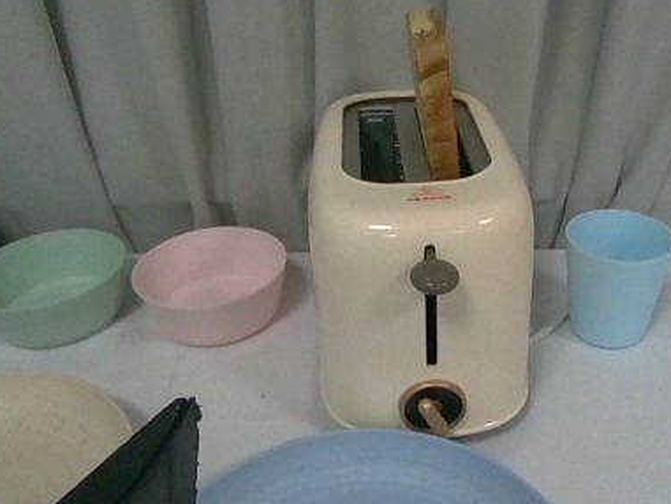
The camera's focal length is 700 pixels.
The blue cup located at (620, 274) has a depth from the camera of 456 millimeters.
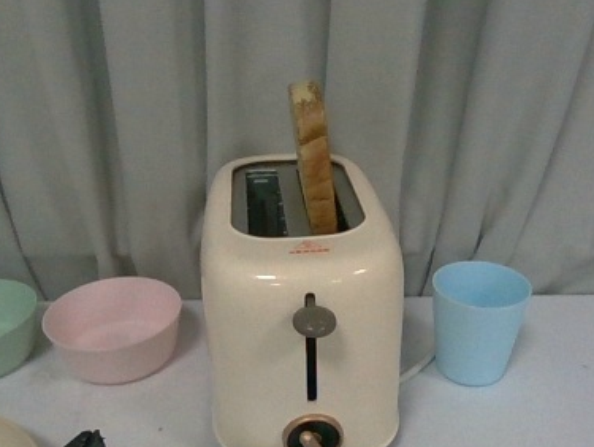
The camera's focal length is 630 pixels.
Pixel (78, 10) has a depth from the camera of 498 millimeters.
